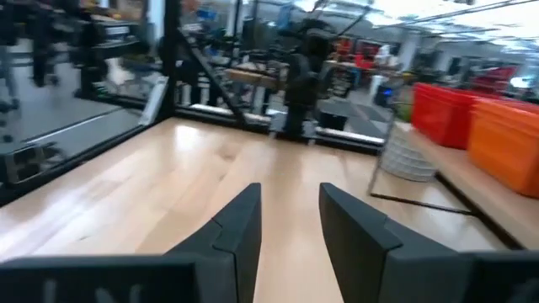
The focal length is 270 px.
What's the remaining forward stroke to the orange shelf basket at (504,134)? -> 185 mm
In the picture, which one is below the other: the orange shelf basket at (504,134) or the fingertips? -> the fingertips
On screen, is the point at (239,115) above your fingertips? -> yes
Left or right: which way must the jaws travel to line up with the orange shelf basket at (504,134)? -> right
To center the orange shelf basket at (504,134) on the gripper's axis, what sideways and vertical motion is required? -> 242 mm to the right / 28 mm down
